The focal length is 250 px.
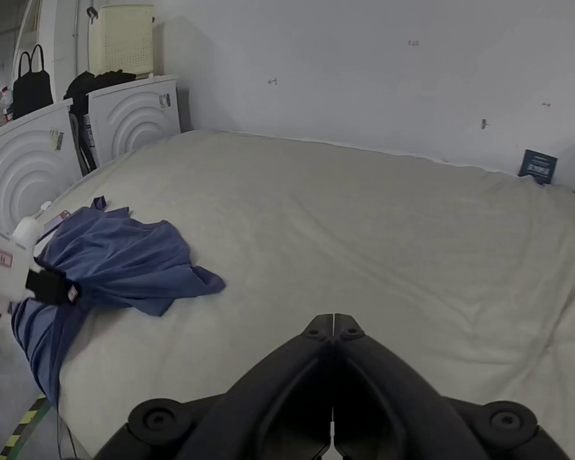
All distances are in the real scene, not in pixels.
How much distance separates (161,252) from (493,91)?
122.0cm

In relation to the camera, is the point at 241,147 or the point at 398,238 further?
the point at 241,147

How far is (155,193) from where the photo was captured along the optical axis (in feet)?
2.19

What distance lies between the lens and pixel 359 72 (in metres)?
0.91

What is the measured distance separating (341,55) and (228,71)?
0.66 m

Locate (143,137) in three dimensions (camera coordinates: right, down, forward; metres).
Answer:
(-0.806, -0.475, 1.201)

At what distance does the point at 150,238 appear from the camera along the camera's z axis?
483 mm

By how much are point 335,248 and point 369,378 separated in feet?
1.25

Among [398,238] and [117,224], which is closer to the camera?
[398,238]

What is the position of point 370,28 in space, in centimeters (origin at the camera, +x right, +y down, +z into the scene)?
(30.6, -83.5, 78.5)

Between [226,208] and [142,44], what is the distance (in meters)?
1.44

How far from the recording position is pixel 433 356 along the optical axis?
0.26m

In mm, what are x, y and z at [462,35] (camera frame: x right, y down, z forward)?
(648, -763, 617)

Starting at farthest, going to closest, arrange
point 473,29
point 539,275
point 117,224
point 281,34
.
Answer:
point 281,34, point 473,29, point 117,224, point 539,275

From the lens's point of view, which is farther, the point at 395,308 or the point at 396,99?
the point at 396,99

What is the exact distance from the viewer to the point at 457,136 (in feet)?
2.77

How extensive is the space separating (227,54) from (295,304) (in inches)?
54.22

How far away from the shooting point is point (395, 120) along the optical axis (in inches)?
37.23

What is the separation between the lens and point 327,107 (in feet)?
3.49

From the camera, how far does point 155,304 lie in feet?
1.17

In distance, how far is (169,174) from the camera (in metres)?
0.78

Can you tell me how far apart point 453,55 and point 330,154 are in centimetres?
66.5

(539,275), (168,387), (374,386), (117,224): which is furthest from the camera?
(117,224)
